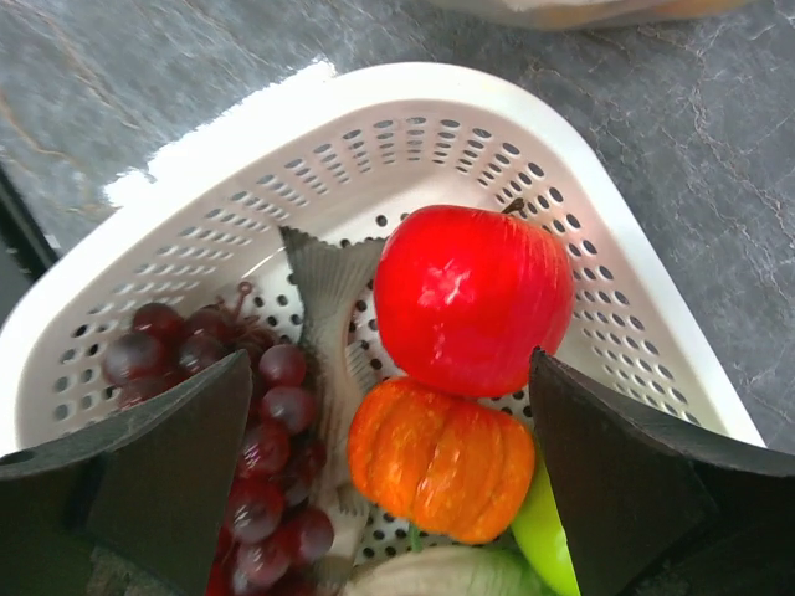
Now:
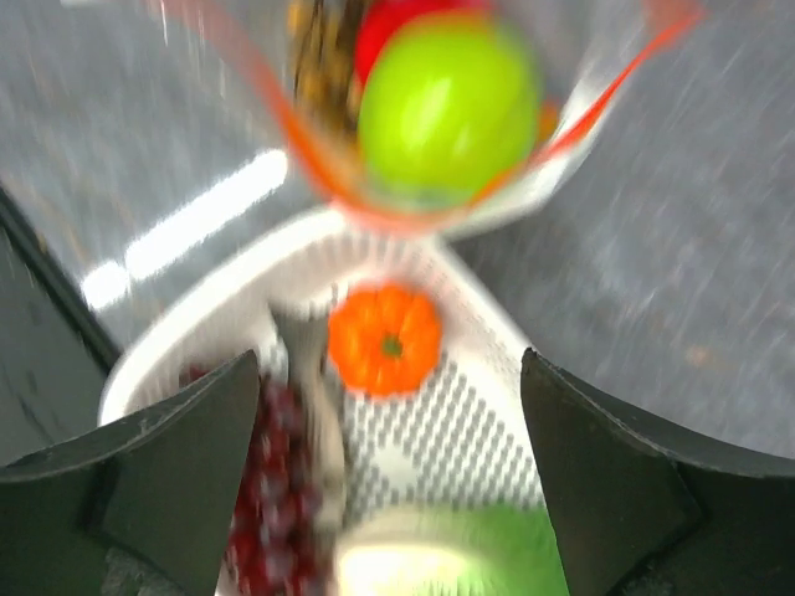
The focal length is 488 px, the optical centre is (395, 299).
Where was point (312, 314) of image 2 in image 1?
[347, 249]
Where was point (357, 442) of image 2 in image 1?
hidden
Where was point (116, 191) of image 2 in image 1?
[62, 19]
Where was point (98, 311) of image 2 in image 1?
[34, 205]
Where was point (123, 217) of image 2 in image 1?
[73, 64]
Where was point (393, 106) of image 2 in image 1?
out of view
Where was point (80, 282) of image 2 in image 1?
[7, 158]
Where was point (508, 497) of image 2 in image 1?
hidden
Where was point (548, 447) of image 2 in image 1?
on the gripper
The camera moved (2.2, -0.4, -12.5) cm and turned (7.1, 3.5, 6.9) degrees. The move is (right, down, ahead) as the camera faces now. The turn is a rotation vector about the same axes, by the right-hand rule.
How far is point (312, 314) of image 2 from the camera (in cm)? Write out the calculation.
In image 1: (347, 249)
Lens distortion: small
Without the rotation = (347, 249) rotated by (-7.1, -3.5, -6.9) degrees = (315, 317)
Shift in x = 315 - 312 = 3 px, too small to triangulate
Depth by eye ≈ 35.9 cm
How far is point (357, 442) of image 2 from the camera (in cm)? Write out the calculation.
In image 1: hidden, so can't triangulate
Depth by eye ≈ 36.7 cm
